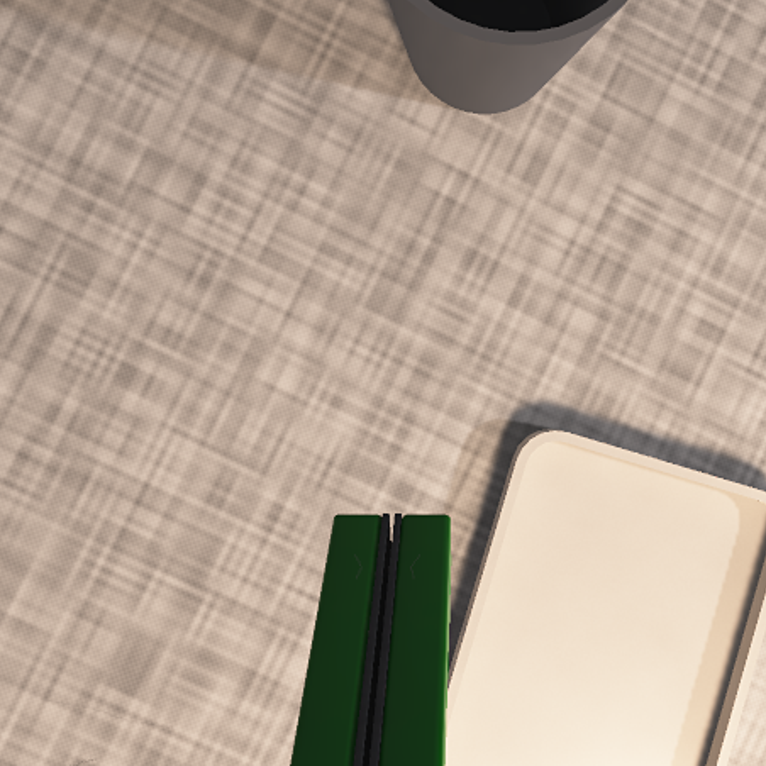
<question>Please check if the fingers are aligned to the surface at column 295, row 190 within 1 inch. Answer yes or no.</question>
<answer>no</answer>
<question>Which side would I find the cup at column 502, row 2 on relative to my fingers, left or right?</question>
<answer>Hmm, right.</answer>
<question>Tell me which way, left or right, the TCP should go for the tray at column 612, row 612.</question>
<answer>Looks like right.</answer>
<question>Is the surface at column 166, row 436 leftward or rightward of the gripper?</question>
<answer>left</answer>
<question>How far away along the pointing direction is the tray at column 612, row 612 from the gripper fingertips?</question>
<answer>The tray at column 612, row 612: 4.7 inches.</answer>
